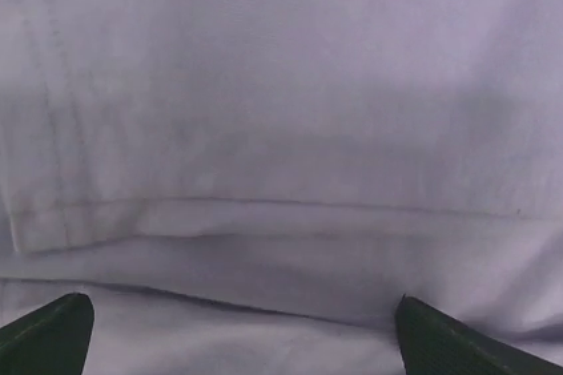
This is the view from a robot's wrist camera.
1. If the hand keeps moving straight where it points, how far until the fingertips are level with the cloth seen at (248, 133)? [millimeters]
22
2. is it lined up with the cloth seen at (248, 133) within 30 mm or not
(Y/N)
N
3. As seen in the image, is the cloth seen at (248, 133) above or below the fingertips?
above
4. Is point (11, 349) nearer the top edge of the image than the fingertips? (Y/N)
N
